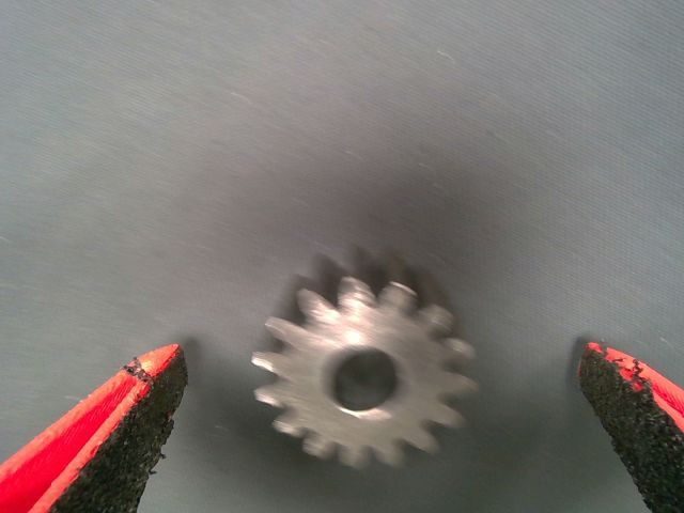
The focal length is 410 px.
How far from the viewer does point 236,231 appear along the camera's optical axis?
10.0cm

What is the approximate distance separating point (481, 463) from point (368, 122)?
0.330ft

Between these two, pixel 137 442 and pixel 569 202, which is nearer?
pixel 137 442

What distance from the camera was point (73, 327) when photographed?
107 mm

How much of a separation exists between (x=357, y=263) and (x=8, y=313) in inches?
3.64

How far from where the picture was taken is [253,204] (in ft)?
0.322

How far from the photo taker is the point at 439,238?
0.101 m

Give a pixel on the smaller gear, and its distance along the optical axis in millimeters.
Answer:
[363,374], 94 millimeters

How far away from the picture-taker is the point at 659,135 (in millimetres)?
93

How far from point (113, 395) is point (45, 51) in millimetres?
75

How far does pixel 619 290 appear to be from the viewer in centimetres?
10.4

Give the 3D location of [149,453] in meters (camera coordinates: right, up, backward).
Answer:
(-0.039, -0.039, -0.079)

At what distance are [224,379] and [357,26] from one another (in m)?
0.094

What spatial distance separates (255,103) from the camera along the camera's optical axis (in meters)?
0.092

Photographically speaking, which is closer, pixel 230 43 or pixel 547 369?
pixel 230 43

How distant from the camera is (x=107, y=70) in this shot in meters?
0.090

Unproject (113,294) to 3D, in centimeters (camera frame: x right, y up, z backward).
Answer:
(-6.0, -1.1, -10.5)
